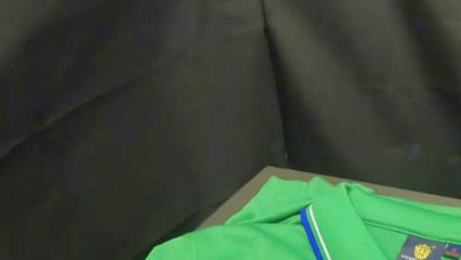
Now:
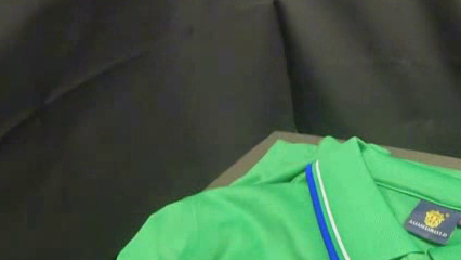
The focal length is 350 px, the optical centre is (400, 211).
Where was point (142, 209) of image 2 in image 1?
[140, 233]
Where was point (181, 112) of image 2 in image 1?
[175, 137]
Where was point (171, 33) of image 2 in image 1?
[165, 59]
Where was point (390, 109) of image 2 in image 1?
[376, 134]
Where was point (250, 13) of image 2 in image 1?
[241, 39]
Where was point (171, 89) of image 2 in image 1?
[166, 115]
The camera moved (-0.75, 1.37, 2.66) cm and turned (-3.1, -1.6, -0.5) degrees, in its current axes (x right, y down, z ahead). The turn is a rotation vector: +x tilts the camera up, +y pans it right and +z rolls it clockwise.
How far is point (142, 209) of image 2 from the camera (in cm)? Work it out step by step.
Same point in image 1: (140, 233)
Lens distortion: too large to triangulate
Estimated depth ≈ 47.8 cm
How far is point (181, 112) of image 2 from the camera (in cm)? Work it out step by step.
Same point in image 1: (175, 137)
Lens distortion: too large to triangulate
Estimated depth ≈ 49.5 cm
